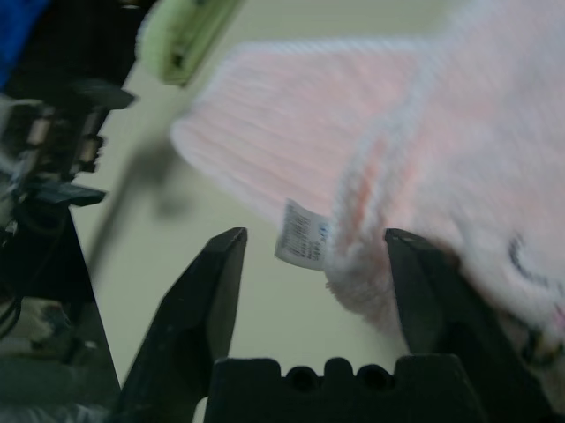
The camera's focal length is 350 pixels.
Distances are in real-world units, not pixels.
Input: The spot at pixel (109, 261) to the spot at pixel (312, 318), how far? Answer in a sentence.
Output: I get 0.284 m.
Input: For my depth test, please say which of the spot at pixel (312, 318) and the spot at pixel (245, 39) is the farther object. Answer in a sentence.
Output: That's the spot at pixel (245, 39).
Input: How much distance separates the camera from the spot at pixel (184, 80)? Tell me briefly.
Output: About 0.403 m from the camera.
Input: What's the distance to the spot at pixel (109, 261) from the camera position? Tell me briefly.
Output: Estimated at 0.375 m.
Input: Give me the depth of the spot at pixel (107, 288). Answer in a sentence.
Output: The spot at pixel (107, 288) sits about 0.350 m away.
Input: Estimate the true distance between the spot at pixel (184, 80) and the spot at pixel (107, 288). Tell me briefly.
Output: Best guess: 0.246 m.
